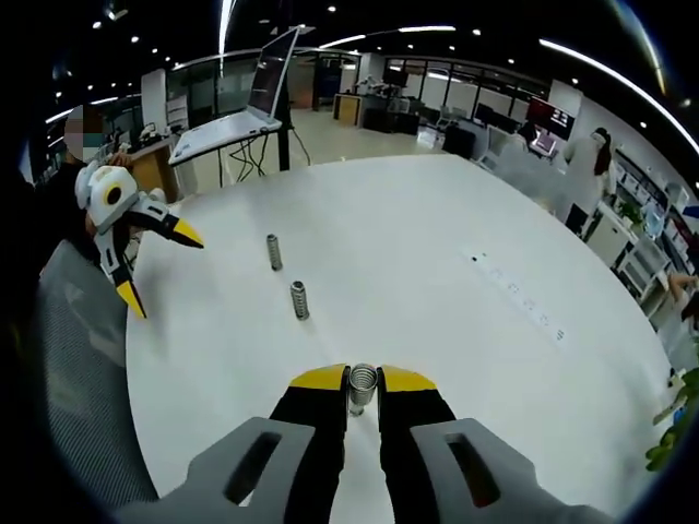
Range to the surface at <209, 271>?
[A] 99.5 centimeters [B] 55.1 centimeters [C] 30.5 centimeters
C

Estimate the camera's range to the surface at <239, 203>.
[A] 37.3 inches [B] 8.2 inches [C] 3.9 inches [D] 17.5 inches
D

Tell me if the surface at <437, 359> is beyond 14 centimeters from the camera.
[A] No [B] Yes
B

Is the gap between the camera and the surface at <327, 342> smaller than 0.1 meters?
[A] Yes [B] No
B

